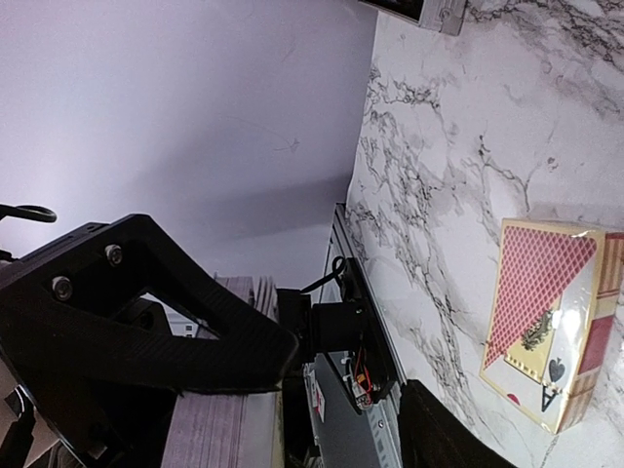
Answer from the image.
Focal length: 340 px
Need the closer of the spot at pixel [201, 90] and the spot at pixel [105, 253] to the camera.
spot at pixel [105, 253]
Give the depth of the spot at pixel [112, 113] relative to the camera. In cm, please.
41.9
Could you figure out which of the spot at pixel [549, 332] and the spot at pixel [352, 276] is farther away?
spot at pixel [352, 276]
